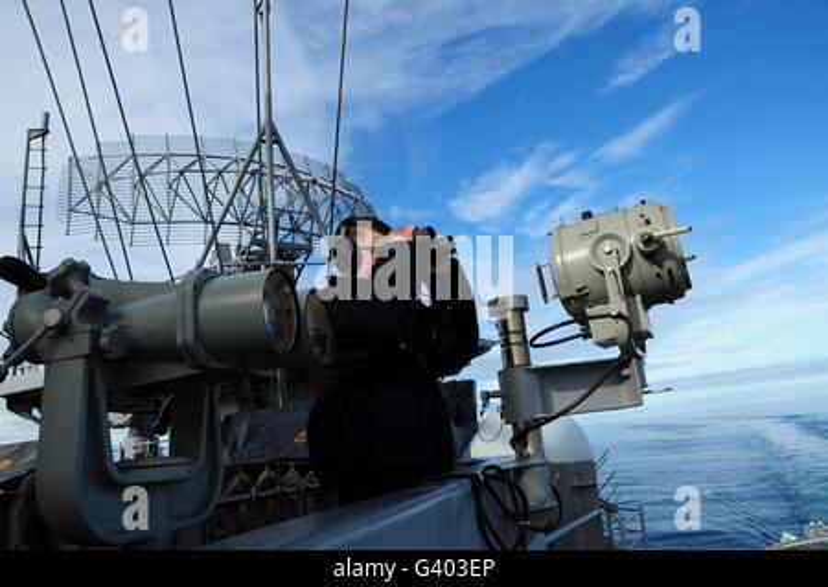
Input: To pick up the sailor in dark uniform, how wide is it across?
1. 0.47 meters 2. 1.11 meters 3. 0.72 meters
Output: 1
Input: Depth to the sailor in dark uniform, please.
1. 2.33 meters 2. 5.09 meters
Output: 1
